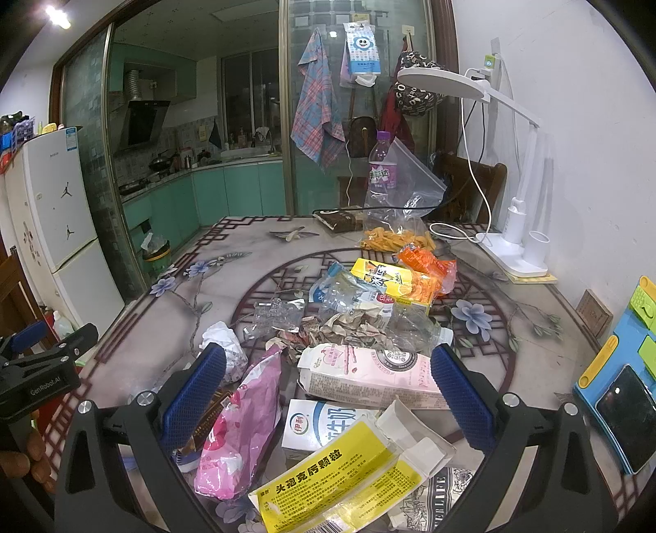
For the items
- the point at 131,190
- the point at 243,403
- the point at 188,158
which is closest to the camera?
the point at 243,403

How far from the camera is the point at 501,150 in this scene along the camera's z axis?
591 mm

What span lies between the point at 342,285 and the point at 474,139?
875 millimetres

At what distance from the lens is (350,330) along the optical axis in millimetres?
254

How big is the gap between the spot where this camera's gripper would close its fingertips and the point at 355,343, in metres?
0.112

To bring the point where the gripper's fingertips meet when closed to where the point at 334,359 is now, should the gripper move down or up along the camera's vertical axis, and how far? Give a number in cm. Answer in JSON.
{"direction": "down", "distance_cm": 3.6}

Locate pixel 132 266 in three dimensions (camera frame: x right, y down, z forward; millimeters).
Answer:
(-1469, -78, 1463)

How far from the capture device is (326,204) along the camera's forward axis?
1267 mm

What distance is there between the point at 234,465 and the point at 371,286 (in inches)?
10.34

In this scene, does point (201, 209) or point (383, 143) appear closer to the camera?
point (383, 143)

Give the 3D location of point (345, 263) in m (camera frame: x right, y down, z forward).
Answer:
(0.032, -0.025, 0.493)

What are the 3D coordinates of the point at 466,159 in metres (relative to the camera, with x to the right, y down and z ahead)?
(0.511, -0.435, 0.764)

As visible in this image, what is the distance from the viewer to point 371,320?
0.258m

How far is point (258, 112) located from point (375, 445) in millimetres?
3345

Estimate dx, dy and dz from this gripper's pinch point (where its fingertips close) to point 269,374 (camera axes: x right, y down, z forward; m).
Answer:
(-0.057, 0.056, 0.093)

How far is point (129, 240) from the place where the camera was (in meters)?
1.370

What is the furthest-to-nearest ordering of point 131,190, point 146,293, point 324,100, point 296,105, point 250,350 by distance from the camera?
point 131,190 → point 296,105 → point 324,100 → point 146,293 → point 250,350

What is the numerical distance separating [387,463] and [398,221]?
0.465 m

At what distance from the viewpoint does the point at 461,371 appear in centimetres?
8.2

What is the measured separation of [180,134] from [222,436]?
362.7 cm

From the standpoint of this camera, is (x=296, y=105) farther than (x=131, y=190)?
No

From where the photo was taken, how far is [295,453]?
17.4 centimetres

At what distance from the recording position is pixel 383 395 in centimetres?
19.5

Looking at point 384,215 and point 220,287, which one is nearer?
point 220,287

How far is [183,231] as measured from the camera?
2350mm

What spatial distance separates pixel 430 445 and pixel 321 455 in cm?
7.6

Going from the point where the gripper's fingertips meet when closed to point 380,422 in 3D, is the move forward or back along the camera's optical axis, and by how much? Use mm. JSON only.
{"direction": "forward", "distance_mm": 55}
